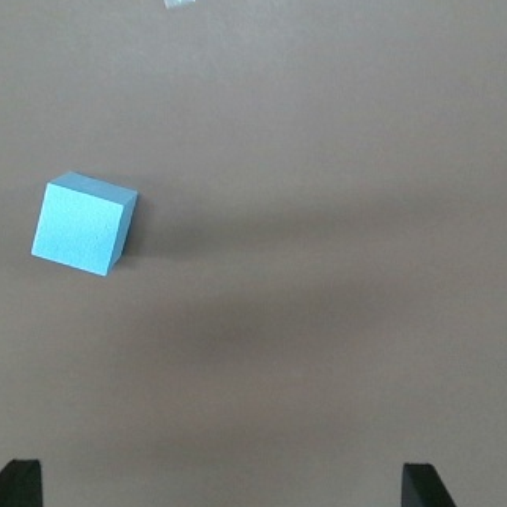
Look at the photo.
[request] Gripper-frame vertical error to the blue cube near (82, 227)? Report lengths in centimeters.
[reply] You'd move 4.8 centimeters up.
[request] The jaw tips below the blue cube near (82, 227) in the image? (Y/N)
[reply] Y.
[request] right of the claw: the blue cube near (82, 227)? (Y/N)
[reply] N.
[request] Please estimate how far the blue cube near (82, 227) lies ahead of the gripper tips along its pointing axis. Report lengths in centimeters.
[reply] Something like 31.5 centimeters.
